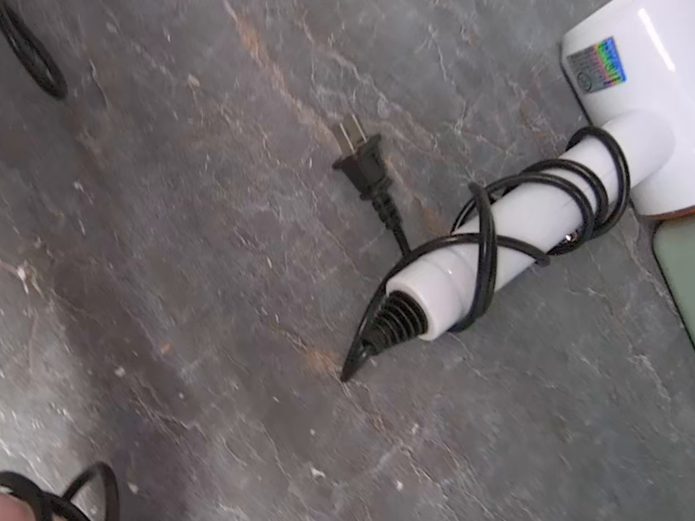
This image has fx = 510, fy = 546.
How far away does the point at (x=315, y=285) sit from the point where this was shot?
About 27.8 centimetres

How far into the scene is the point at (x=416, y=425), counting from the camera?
About 29.1 centimetres

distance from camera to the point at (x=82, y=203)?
About 23.2 centimetres

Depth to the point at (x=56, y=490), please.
About 20.8 centimetres

